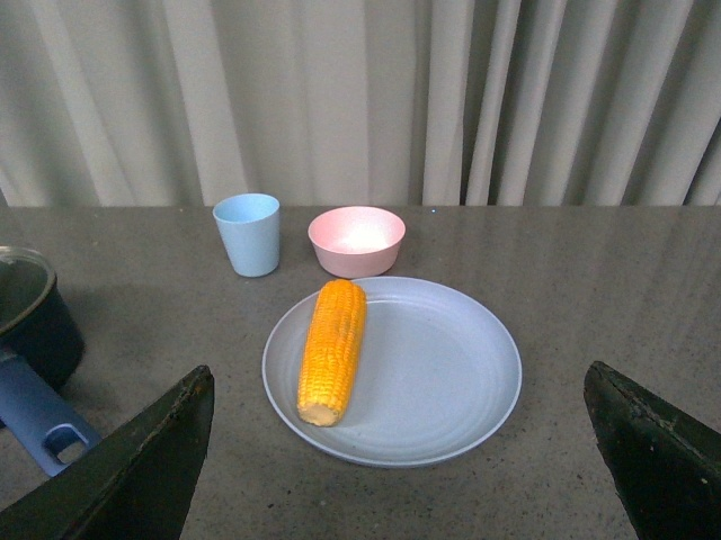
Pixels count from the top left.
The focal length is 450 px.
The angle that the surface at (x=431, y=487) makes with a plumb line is 90°.
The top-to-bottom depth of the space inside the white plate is 1 inch.
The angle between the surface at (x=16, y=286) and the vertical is 44°.
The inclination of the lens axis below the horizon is 33°.
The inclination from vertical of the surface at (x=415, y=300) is 46°.
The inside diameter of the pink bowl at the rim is 4 inches.
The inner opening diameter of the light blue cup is 3 inches.
